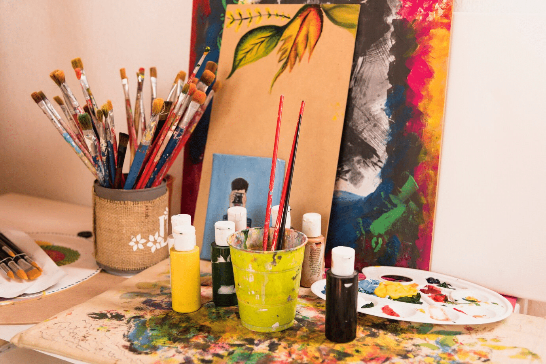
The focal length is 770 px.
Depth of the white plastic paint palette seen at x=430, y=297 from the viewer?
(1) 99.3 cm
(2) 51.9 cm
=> 1
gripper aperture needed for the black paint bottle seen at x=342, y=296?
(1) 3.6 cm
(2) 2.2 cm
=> 1
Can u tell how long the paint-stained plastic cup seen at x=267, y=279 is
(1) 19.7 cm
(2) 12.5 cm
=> 2
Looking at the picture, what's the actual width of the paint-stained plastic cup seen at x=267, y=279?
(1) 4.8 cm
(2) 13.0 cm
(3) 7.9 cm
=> 3
